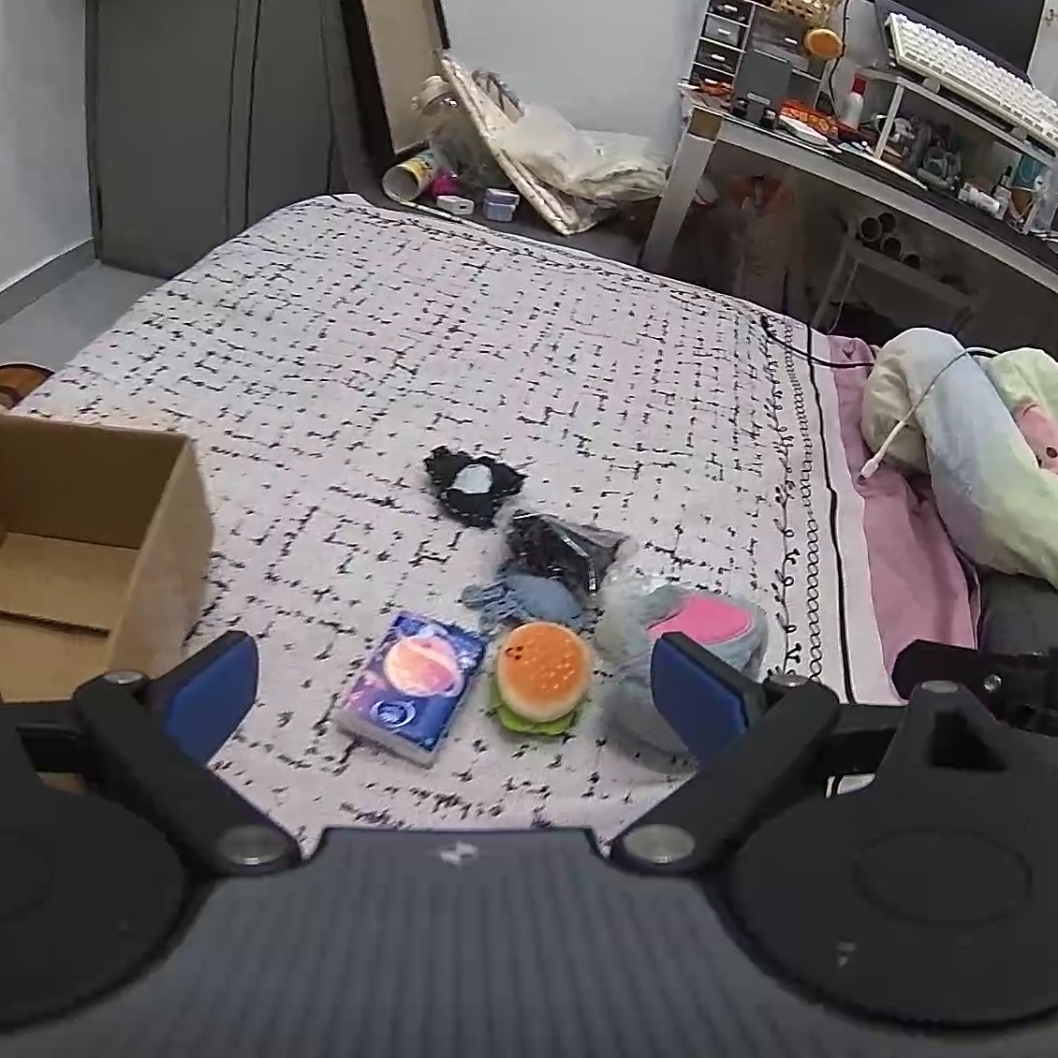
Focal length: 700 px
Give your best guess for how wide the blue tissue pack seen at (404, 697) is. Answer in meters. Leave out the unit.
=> 0.051
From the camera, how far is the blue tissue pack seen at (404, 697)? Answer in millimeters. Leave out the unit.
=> 327
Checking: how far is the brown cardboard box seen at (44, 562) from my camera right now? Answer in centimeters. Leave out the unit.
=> 37.8
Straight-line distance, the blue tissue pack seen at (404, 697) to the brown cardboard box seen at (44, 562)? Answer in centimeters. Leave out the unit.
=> 24.2
